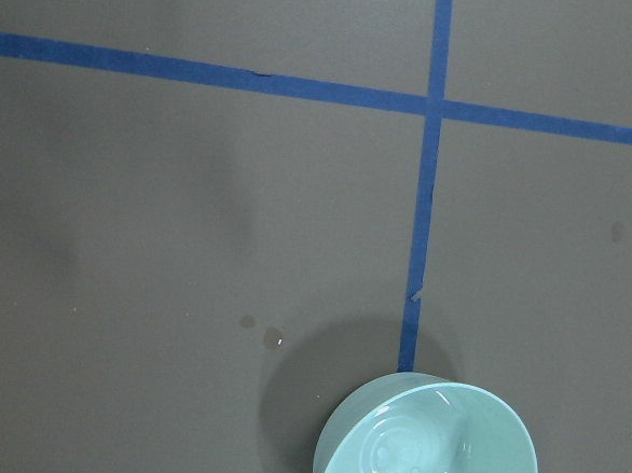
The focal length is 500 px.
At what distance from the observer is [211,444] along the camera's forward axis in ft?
0.852

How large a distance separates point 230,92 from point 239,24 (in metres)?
0.033

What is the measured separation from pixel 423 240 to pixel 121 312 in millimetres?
161

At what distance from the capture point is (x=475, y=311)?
0.290 metres

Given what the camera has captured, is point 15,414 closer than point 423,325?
Yes

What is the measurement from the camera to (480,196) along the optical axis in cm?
28.2

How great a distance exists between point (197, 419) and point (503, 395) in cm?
17.8

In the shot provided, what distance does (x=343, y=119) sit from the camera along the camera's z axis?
0.258 meters

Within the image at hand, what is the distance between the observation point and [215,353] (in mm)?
255

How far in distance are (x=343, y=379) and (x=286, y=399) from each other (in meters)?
0.033

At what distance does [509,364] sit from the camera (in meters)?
0.299

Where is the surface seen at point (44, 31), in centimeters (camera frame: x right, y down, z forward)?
(-12.0, -9.1, 22.1)

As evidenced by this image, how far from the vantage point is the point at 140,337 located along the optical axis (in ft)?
0.805

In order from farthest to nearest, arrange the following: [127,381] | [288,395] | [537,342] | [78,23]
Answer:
[537,342] > [288,395] > [127,381] > [78,23]

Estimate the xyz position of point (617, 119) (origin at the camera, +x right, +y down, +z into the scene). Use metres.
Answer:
(0.182, -0.071, 0.300)

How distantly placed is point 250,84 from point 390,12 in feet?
0.274

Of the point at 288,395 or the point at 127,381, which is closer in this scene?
the point at 127,381

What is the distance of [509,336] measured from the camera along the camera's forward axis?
0.975 ft

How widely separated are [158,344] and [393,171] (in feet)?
0.490

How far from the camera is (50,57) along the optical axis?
223 millimetres

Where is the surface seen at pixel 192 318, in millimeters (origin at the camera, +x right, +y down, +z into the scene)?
(-62, 41, 250)

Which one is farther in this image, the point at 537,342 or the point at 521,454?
the point at 537,342

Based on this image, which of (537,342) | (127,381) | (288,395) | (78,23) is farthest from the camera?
(537,342)
